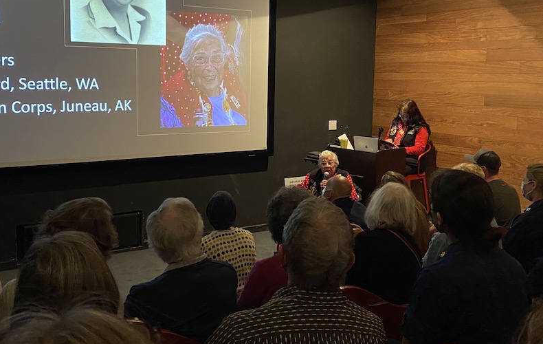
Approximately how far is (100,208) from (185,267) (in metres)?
0.56

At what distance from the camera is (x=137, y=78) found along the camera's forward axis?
18.6ft

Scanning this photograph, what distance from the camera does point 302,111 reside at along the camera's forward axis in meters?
7.01

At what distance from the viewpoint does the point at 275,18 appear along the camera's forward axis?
6562 mm

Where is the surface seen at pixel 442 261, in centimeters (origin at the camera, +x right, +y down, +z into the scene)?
(61, 32, 213)

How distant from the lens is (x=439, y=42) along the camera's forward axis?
273 inches

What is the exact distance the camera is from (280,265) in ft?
8.85

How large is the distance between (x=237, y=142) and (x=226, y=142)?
5.7 inches

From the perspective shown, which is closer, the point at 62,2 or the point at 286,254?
the point at 286,254

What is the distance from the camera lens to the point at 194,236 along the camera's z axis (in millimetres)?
2692

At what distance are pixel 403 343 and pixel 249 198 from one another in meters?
4.67

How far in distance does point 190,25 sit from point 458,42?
3.01 metres

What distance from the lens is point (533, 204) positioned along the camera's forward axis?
3.53m

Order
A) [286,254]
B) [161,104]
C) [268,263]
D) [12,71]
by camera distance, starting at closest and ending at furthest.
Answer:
[286,254]
[268,263]
[12,71]
[161,104]

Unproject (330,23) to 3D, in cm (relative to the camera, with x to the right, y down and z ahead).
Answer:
(70, -177, 712)

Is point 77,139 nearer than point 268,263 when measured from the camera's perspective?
No

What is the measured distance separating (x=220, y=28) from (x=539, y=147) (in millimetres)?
3483

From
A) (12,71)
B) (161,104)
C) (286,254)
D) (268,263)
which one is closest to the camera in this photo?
(286,254)

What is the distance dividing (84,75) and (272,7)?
7.37 ft

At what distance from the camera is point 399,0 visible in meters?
7.31

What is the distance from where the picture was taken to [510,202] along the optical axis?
14.4 feet

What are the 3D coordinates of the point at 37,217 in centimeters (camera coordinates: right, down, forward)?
(-209, 41, 537)
